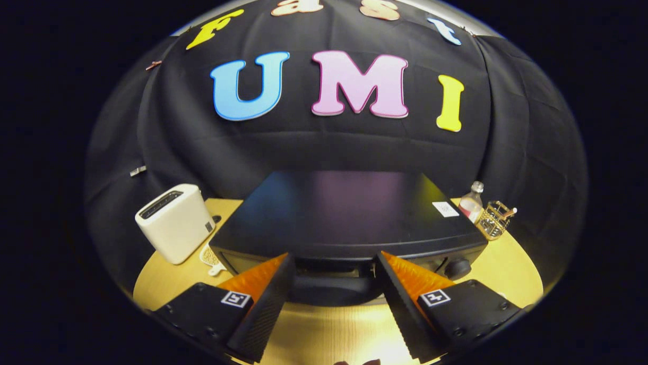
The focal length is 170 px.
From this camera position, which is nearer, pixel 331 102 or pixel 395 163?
pixel 331 102

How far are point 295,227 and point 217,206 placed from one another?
0.58m

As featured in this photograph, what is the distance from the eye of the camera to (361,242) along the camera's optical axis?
16.2cm

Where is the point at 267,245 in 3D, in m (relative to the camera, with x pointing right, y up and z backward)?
(-0.059, -0.073, -0.160)

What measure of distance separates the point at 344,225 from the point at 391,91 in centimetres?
60.5

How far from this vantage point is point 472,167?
658 millimetres

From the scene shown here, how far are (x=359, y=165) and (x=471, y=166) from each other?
620 millimetres

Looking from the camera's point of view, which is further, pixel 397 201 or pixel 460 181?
pixel 460 181

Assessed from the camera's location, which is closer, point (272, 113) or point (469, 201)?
point (469, 201)

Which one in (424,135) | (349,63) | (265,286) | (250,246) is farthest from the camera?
(424,135)

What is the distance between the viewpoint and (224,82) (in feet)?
1.62

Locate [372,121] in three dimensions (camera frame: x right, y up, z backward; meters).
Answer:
(0.176, 0.258, -0.588)

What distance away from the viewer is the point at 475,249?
0.13 metres

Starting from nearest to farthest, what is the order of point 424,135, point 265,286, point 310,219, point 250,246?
point 265,286, point 250,246, point 310,219, point 424,135

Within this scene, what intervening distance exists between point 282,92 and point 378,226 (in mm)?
596

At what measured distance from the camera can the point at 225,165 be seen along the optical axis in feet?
2.15

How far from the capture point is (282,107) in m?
0.56

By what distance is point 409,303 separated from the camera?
6.2 centimetres

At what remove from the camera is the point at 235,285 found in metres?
0.08

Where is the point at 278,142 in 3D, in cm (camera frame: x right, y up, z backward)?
(-17.0, 17.4, -62.3)

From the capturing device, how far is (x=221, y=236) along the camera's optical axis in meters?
0.17

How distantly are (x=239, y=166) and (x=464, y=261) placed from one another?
2.502 feet

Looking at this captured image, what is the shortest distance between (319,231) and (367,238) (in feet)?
0.17
